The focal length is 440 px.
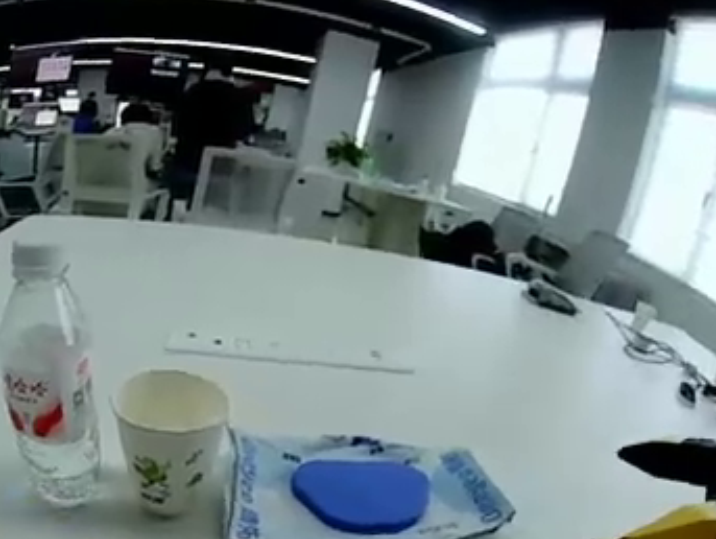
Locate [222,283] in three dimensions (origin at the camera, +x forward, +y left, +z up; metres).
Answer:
(0.672, 0.211, -0.017)

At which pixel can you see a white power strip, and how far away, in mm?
(289, 356), 497 mm

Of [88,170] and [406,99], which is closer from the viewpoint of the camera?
[88,170]

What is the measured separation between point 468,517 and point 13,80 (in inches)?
150.38

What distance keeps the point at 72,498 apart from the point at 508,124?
4.264m

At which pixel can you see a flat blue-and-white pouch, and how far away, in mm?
[362,496], 291 mm

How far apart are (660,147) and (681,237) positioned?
1.955 ft

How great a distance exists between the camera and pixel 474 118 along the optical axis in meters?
4.396

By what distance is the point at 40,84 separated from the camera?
100.20 inches

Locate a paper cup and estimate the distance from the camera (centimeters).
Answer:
(170,441), 21.6 centimeters

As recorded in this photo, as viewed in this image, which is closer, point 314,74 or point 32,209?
point 32,209

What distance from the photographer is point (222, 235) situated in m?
0.957

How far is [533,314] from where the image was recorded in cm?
96.1

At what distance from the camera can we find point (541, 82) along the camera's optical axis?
11.239 ft

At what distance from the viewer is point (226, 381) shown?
16.35 inches

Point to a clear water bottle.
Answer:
[44, 375]

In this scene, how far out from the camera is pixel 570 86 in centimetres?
308.1

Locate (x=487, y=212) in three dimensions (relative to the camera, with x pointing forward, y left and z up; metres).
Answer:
(3.978, -1.191, 0.564)

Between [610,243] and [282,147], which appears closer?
[610,243]

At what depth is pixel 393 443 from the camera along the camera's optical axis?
36.6 cm

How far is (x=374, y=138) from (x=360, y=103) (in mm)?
1055
